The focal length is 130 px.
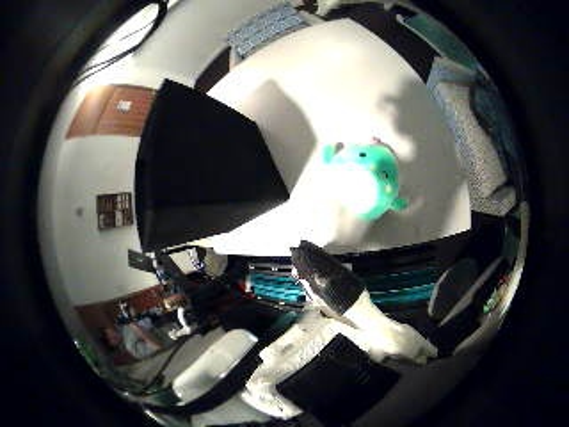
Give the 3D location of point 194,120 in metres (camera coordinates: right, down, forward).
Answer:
(-0.136, -0.139, 0.157)

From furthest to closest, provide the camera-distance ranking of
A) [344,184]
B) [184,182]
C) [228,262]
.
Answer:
[228,262], [344,184], [184,182]

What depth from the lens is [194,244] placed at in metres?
0.978

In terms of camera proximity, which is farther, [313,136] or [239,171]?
[313,136]

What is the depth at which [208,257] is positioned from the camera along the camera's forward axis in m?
1.278

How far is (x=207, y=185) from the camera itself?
5.76 inches

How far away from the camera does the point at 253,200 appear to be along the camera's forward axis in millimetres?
211

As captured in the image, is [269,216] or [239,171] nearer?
[239,171]

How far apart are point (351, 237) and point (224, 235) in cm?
41.8

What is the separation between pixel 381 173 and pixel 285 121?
0.905ft

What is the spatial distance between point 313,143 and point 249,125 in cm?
17.7

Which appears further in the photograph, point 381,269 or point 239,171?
point 381,269

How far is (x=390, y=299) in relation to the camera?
0.804ft

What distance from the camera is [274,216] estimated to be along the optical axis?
0.355 meters

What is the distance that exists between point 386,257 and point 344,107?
36.4 cm

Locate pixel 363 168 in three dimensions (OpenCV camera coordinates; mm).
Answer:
(114, -59, 166)

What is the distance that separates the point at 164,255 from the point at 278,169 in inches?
55.48

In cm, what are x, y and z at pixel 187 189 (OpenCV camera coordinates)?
(-10.1, -2.2, 12.2)

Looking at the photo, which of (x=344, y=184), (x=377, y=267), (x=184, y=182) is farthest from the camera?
(x=377, y=267)

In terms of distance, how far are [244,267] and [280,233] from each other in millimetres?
874

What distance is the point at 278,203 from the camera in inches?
11.98

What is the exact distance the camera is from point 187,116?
14.5cm

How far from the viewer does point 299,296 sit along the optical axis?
39.5cm
